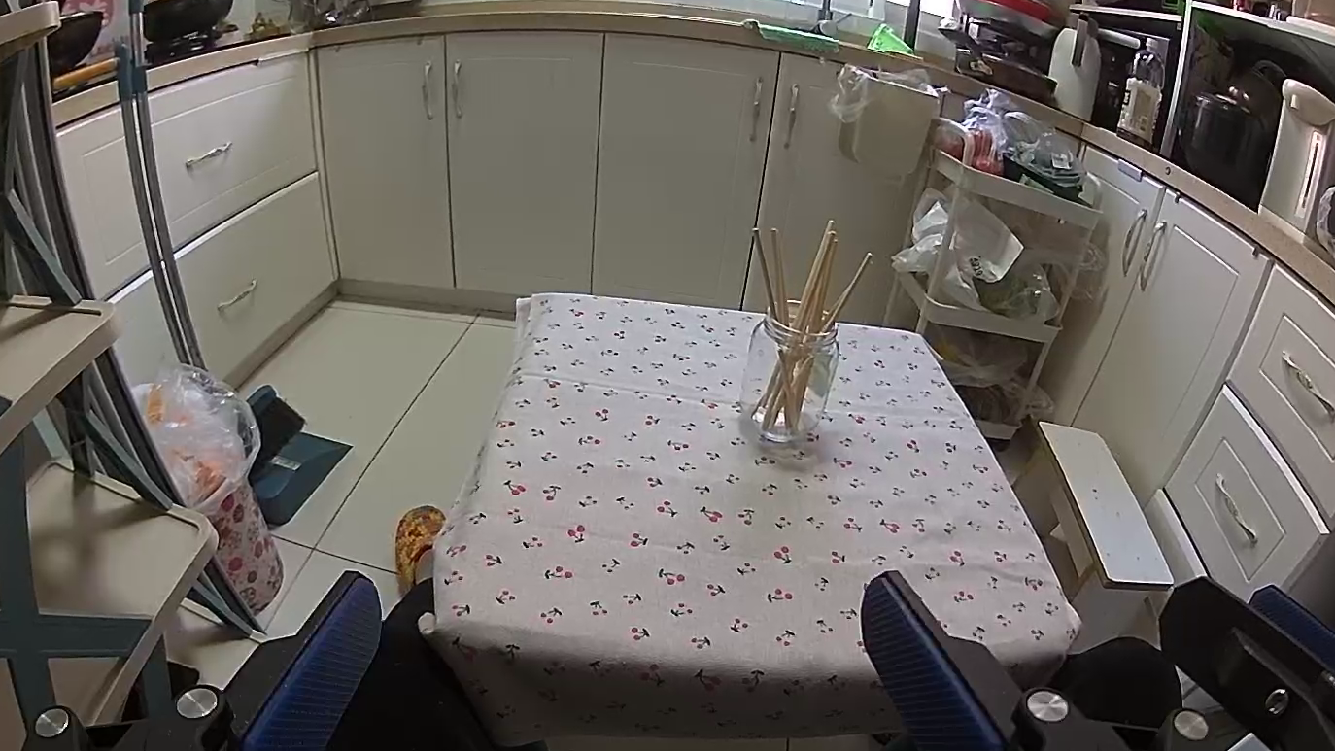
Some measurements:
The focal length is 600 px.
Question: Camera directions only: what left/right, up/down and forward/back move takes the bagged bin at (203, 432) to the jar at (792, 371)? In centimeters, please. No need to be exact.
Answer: right by 71 centimetres; up by 6 centimetres; back by 15 centimetres

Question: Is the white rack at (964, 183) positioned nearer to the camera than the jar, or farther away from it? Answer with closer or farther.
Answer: farther

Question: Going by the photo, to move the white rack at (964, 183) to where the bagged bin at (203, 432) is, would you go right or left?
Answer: left

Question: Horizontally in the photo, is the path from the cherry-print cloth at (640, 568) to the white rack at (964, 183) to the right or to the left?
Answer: right

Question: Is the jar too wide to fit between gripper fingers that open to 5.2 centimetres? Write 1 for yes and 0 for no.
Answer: 1

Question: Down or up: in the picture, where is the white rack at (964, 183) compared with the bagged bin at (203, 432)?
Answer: up

